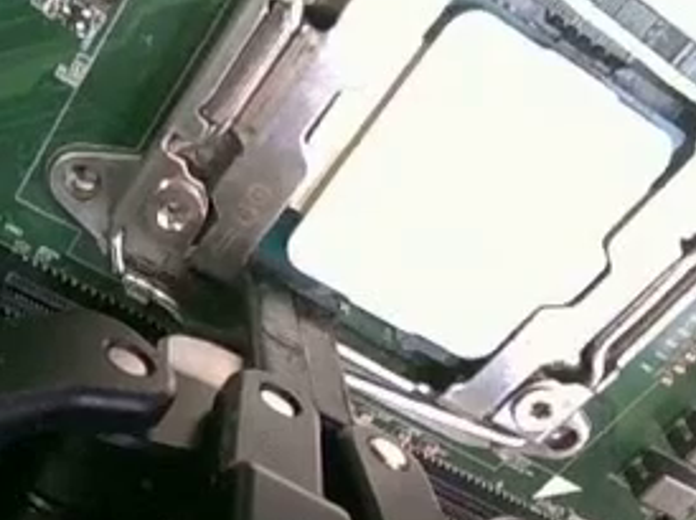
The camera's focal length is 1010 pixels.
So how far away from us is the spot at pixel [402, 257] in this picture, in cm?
approx. 15.1 cm
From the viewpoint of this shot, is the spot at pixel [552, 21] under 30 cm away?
yes
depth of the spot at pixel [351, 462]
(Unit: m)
approx. 0.121 m
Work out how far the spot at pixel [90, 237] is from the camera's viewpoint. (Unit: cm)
approx. 15.0 cm
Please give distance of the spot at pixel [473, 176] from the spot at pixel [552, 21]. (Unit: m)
approx. 0.022 m
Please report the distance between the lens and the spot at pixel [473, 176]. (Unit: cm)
approx. 14.5 cm
